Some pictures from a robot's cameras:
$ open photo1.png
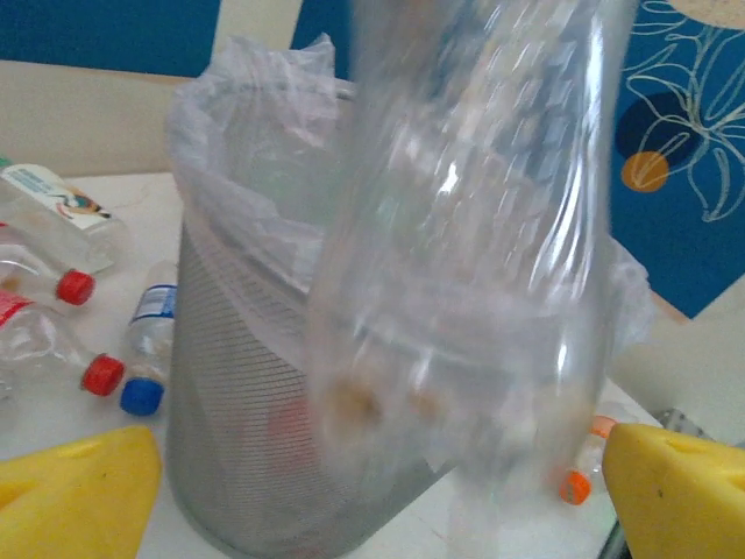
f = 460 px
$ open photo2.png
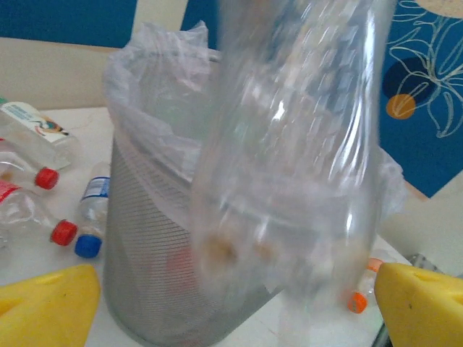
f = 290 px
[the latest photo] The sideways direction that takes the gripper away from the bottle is right.
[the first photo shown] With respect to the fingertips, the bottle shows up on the left side of the frame.
